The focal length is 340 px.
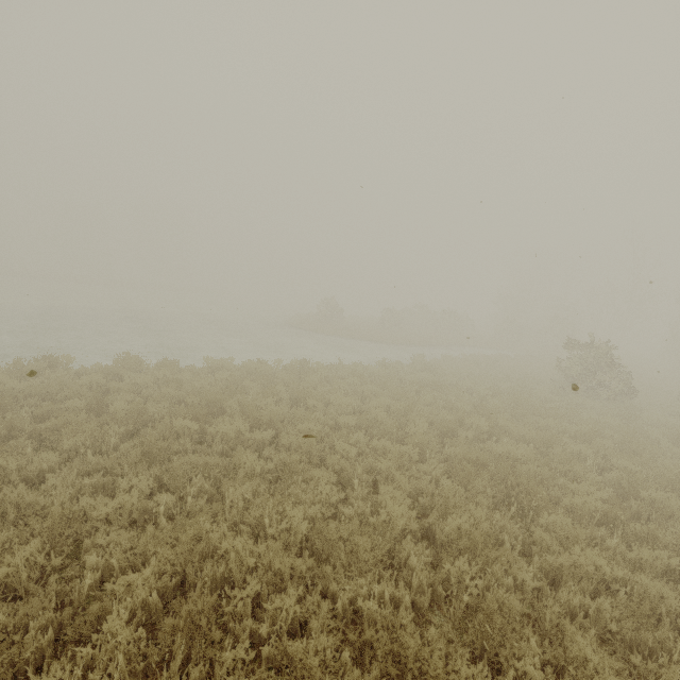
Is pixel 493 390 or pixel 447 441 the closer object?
pixel 447 441

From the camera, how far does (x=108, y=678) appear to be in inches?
114

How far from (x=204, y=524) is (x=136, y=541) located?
81cm

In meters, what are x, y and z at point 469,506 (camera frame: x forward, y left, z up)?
(5.74, -2.18, -2.81)

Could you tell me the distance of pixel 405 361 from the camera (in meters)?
20.5

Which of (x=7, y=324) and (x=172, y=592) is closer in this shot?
(x=172, y=592)

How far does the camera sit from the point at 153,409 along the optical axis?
27.4 ft

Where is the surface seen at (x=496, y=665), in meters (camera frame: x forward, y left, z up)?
(3.49, -1.61, -3.34)

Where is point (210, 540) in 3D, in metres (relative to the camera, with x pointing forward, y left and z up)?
(4.39, 1.67, -2.59)

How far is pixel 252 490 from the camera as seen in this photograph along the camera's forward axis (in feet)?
18.9

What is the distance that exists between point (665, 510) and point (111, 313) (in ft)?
99.2

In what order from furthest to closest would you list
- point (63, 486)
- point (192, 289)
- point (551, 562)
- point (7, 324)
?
point (192, 289) → point (7, 324) → point (63, 486) → point (551, 562)

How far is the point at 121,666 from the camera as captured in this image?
302cm

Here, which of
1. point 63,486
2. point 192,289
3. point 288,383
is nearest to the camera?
point 63,486

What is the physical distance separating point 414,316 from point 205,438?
113ft

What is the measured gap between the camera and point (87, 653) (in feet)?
10.1

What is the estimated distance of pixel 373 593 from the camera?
164 inches

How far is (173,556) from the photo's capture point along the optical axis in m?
3.82

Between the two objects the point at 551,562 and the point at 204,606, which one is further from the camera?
the point at 551,562

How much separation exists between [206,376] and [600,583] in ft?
36.0

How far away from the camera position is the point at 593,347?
1483cm

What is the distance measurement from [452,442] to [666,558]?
13.5 feet
